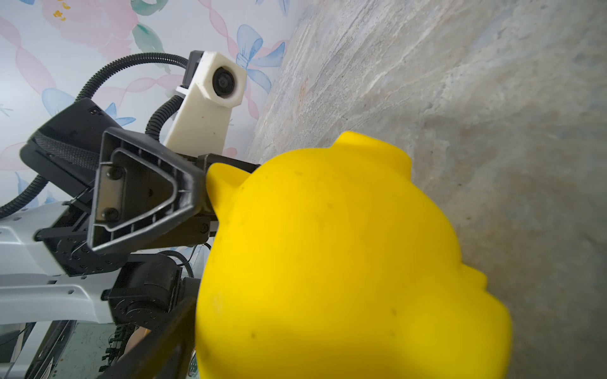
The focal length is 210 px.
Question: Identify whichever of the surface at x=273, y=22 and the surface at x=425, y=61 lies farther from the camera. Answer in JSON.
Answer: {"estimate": "surface at x=273, y=22"}

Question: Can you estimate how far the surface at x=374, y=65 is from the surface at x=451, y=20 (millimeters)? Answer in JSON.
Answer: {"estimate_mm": 62}

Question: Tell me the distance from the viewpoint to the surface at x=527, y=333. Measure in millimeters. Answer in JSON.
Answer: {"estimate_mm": 77}

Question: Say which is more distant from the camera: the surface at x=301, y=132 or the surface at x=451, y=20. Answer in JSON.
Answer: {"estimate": "surface at x=301, y=132"}

